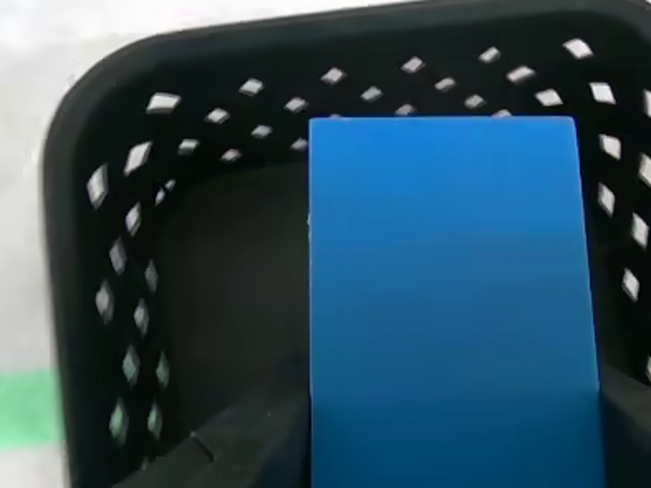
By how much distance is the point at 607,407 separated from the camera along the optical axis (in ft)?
0.270

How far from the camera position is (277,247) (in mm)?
179

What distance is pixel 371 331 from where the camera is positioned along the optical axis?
0.089 meters

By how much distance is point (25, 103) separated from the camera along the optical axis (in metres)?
0.190

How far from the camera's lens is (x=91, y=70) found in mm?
132

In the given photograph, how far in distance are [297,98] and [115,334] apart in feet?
0.217

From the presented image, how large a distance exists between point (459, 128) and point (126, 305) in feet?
0.286

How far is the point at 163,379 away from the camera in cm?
16.4

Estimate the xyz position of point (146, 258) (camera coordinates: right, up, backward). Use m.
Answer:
(-0.045, -0.004, -0.169)

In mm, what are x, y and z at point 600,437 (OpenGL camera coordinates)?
(37, -26, -84)

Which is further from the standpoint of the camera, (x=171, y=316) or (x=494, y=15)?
(x=171, y=316)

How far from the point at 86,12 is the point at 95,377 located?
0.122m

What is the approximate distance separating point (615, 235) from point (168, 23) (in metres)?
0.141

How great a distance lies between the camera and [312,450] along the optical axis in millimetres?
86

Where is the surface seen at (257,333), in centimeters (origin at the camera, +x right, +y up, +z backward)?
(-1.8, -2.4, -17.4)

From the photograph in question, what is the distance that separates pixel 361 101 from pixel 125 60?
5.5cm

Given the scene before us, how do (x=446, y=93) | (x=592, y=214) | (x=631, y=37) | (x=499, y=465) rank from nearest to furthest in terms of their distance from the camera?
(x=499, y=465) < (x=631, y=37) < (x=446, y=93) < (x=592, y=214)

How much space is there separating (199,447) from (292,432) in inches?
0.45

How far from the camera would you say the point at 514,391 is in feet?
0.283

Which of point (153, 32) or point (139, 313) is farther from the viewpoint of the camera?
point (153, 32)

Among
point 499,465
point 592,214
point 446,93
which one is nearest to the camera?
point 499,465

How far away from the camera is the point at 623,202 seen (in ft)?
0.542
